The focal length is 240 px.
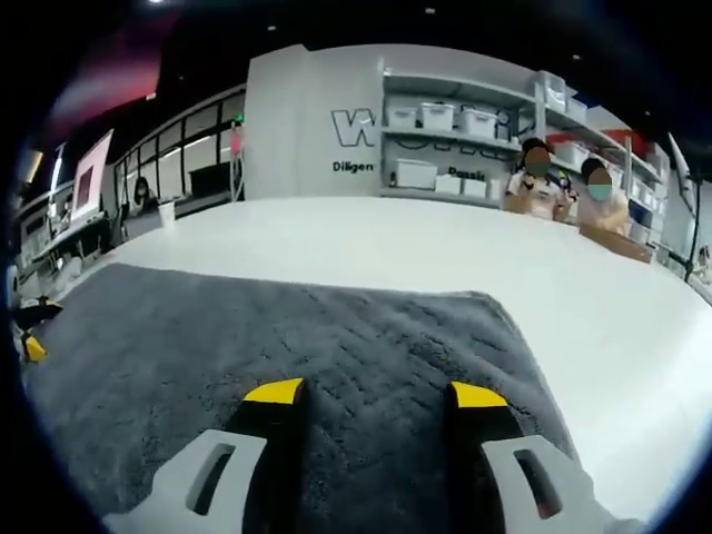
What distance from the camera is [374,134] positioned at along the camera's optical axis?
2.283 metres

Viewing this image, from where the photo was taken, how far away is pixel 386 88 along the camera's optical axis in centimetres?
184.0

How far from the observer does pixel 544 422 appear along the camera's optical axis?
8.2 centimetres

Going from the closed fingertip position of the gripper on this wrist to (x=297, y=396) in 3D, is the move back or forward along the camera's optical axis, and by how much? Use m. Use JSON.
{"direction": "back", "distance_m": 0.038}

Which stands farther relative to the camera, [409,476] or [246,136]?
[246,136]

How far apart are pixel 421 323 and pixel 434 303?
34 mm

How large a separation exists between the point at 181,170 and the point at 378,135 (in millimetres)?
4022

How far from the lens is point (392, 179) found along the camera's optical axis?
85.75 inches

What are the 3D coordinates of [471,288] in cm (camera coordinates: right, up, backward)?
(10.6, -1.2, -22.8)

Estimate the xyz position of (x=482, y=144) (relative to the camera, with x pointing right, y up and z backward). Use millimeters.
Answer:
(1118, 1315, -1857)

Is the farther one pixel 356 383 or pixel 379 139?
pixel 379 139

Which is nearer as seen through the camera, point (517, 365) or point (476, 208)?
point (517, 365)

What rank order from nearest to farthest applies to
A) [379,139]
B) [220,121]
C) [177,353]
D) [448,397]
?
[448,397] < [177,353] < [379,139] < [220,121]

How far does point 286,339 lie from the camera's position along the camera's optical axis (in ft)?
0.498

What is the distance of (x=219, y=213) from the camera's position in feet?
2.390

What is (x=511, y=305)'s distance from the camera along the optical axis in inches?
7.81

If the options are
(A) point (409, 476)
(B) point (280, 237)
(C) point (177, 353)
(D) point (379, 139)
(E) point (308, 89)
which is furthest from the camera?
(E) point (308, 89)

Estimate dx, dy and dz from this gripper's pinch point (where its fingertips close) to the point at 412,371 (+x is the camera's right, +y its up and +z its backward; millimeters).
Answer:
(14, 0, -1)

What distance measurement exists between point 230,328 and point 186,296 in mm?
97

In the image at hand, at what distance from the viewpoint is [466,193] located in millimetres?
2065

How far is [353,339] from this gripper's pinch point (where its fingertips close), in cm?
3.7

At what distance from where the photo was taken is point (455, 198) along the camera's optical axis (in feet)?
6.626

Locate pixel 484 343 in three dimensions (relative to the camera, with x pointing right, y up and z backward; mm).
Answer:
(81, -46, -146)

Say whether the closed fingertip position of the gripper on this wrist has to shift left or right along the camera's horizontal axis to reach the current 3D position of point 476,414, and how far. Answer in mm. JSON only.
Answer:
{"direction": "right", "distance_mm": 33}

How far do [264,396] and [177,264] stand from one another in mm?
332

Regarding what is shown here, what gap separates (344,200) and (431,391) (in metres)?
0.804

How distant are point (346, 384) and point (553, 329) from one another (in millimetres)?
182
